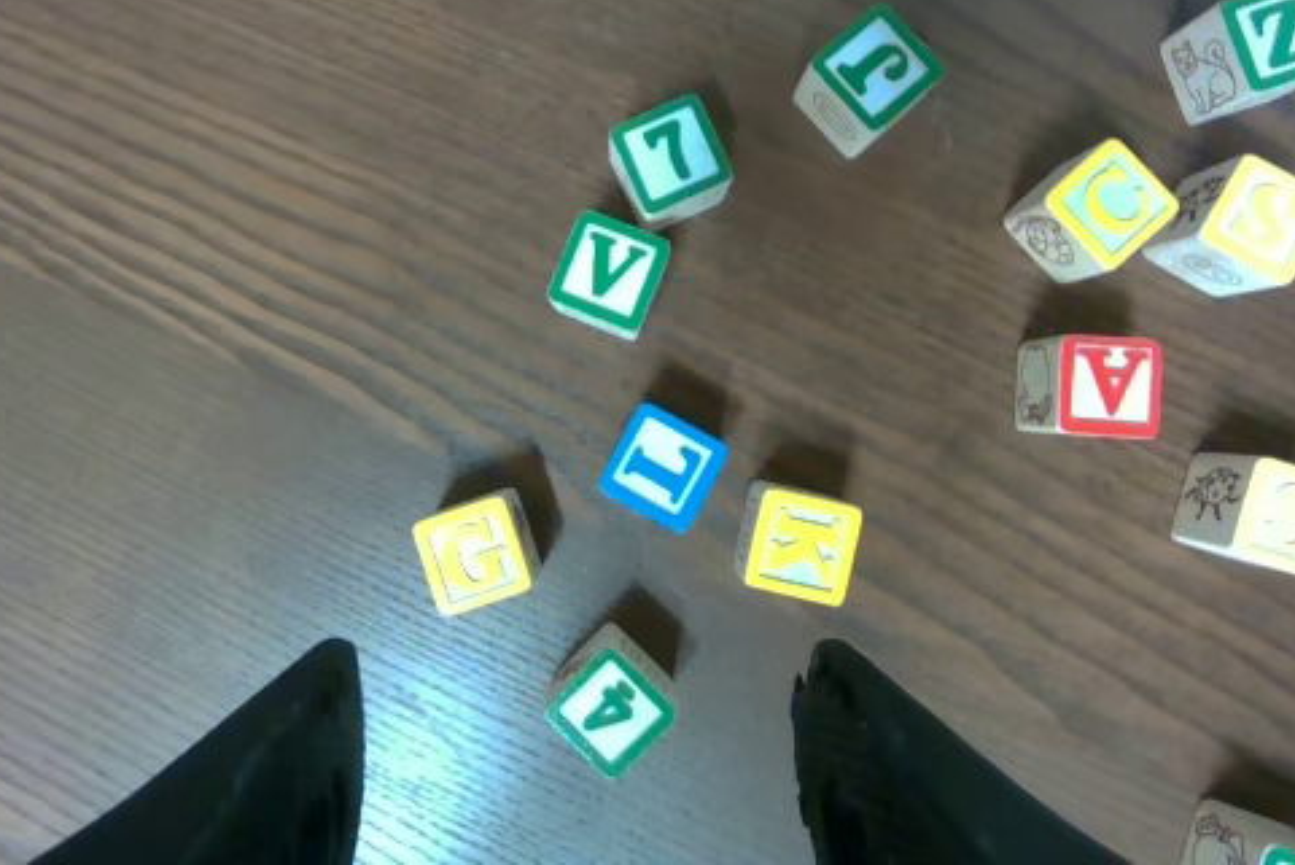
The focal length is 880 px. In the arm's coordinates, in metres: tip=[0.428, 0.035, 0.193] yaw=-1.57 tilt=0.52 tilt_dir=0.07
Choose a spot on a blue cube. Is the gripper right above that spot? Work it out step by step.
Blue cube: at (663, 470)
Going straight down, the gripper lands at: (590, 519)
Offset right in the picture: about 0.022 m
Offset up in the picture: about 0.018 m
Picture right, in the arm's axes = (cos(yaw), sin(yaw)) = (cos(-1.57), sin(-1.57)) = (0.001, -1.000)
Picture up, in the arm's axes = (-sin(yaw), cos(yaw)) = (1.000, 0.001)
Move = offset right * picture right + offset up * picture up = 0.022 * (0.001, -1.000) + 0.018 * (1.000, 0.001) = (0.018, -0.022) m
Target = tip + move = (0.428, 0.035) + (0.018, -0.022) = (0.446, 0.013) m
Length of the move = sqrt(0.018^2 + (-0.022)^2) = 0.028 m
Lined up (within 0.02 m)? 0.028 >= 0.02, so no
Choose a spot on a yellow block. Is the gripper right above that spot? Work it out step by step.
Yellow block: at (472, 540)
Going straight down, the gripper lands at: (590, 519)
Offset right in the picture: about -0.035 m
Offset up in the picture: about -0.004 m
Picture right, in the arm's axes = (cos(yaw), sin(yaw)) = (cos(-1.57), sin(-1.57)) = (0.001, -1.000)
Picture up, in the arm's axes = (-sin(yaw), cos(yaw)) = (1.000, 0.001)
Move = offset right * picture right + offset up * picture up = -0.035 * (0.001, -1.000) + (-0.004) * (1.000, 0.001) = (-0.004, 0.035) m
Target = tip + move = (0.428, 0.035) + (-0.004, 0.035) = (0.424, 0.070) m
Length of the move = sqrt((-0.004)^2 + 0.035^2) = 0.035 m
Lined up (within 0.02 m)? 0.035 >= 0.02, so no
